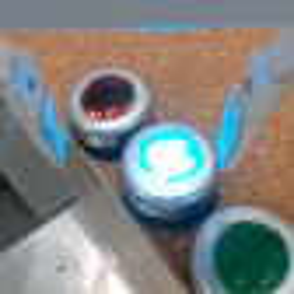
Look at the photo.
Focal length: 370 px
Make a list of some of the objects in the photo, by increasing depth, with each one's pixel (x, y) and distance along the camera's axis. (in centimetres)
silver button with green top: [246, 250], 21.0 cm
silver button with blue light: [169, 169], 23.8 cm
silver button with red top: [106, 106], 27.5 cm

